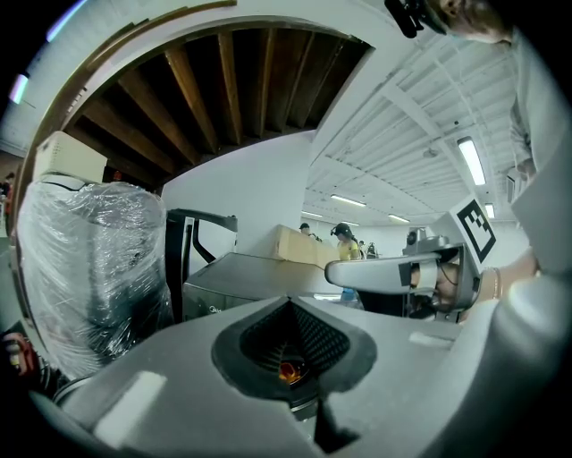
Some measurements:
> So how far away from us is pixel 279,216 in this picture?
Roughly 144.6 cm.
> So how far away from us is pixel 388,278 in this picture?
Roughly 9.6 cm.
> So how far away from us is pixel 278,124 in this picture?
Roughly 121.1 cm.
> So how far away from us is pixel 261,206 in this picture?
Roughly 139.4 cm.
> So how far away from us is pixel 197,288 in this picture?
Roughly 27.8 cm.
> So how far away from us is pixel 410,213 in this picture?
Roughly 341.7 cm.
